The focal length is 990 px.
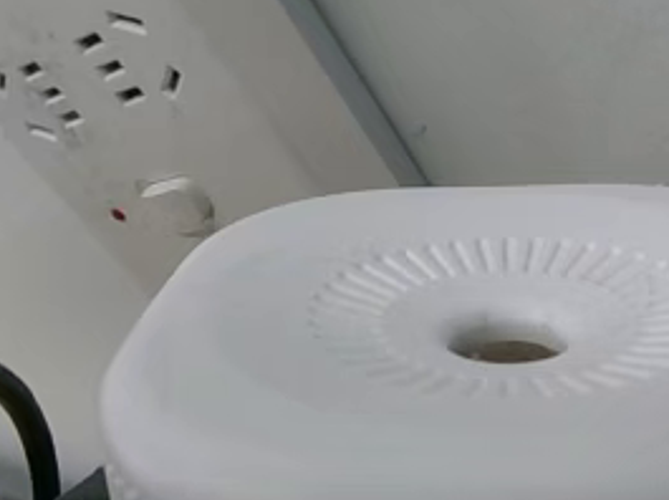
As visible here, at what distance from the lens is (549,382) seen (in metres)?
0.06

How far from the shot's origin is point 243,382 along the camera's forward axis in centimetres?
6.3

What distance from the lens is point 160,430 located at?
0.197 feet

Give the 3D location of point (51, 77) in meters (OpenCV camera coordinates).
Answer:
(-0.059, -0.036, 0.216)

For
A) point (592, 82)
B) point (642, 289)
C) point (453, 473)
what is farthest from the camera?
point (592, 82)

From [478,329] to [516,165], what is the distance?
145 millimetres

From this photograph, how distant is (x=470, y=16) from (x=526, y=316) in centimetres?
13.1

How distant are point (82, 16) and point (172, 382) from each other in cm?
15.1

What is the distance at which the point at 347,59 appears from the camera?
8.42 inches

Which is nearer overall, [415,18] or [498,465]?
[498,465]

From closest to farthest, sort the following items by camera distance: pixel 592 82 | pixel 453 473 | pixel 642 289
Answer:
1. pixel 453 473
2. pixel 642 289
3. pixel 592 82

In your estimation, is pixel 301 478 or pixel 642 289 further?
pixel 642 289

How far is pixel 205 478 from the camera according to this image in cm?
5.7

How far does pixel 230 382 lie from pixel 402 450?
0.01 metres

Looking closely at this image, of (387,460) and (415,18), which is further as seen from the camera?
(415,18)

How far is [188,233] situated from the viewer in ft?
0.76

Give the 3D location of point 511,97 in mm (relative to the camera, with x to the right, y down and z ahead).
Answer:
(37, -31, 205)

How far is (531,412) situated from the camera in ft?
0.20

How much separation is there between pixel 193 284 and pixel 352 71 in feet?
0.44

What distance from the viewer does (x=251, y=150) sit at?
20.8 centimetres

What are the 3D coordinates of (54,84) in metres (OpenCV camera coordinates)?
(-0.059, -0.035, 0.218)

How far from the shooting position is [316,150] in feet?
0.67

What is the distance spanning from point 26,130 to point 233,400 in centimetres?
18.6
